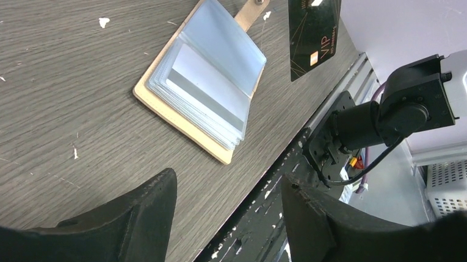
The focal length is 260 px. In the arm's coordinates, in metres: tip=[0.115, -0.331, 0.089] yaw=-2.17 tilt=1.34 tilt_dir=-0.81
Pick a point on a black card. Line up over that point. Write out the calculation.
Black card: pixel (314, 12)
Going straight down, the gripper lands at: (164, 196)
Offset right in the image ≈ 0.042 m
Offset up in the image ≈ 0.122 m
Image right, in the arm's axes = (cos(yaw), sin(yaw)) = (cos(-2.17), sin(-2.17)) = (-0.564, -0.826)
Image up, in the arm's axes = (-sin(yaw), cos(yaw)) = (0.826, -0.564)
Move = offset right × image right + offset up × image up = 0.042 × (-0.564, -0.826) + 0.122 × (0.826, -0.564) = (0.077, -0.103) m
New position = tip + move = (0.115, -0.331) + (0.077, -0.103) = (0.192, -0.434) m
Distance to move = √(0.077² + (-0.103)²) = 0.129 m
Already lined up (within 0.02 m)? 0.129 ≥ 0.02, so no
